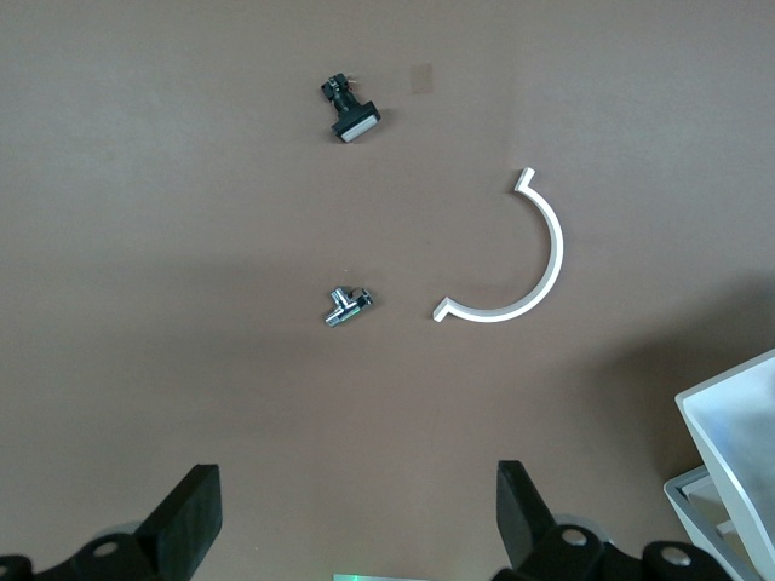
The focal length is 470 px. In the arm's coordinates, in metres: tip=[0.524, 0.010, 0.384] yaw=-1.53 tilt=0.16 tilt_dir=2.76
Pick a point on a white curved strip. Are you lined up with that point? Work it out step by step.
White curved strip: at (448, 308)
Where the gripper would land: (404, 270)
Offset right in the image: about 0.050 m
Offset up in the image: about -0.039 m
Image right, in the arm's axes = (cos(yaw), sin(yaw)) = (cos(-1.53), sin(-1.53)) = (0.041, -0.999)
Image up, in the arm's axes = (-sin(yaw), cos(yaw)) = (0.999, 0.041)
Move = offset right * image right + offset up * image up = 0.050 * (0.041, -0.999) + (-0.039) * (0.999, 0.041) = (-0.037, -0.052) m
Goal = tip + move = (0.524, 0.010) + (-0.037, -0.052) = (0.487, -0.042) m
Distance to move = sqrt((-0.037)^2 + (-0.052)^2) = 0.064 m
Lined up (within 0.02 m)? 0.064 >= 0.02, so no
